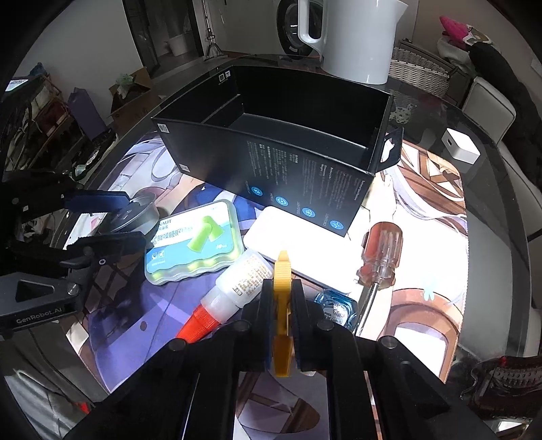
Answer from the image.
The point at (179, 247) lies at roughly 13.7 cm from the camera.
The actual distance between the point at (295, 237) and the point at (147, 195) is close to 12.4 cm.
The depth at the point at (295, 237) is 14.9 cm.
Out of the point at (451, 203) and the point at (147, 195), closest to the camera is the point at (147, 195).
Comparing how far the point at (345, 248) and the point at (235, 292) are from the camera, the nearer is the point at (235, 292).
A straight line from the point at (179, 247) to the point at (451, 203) would be 26.0 cm long.
The camera sees the point at (168, 260) at a depth of 13.3 cm.
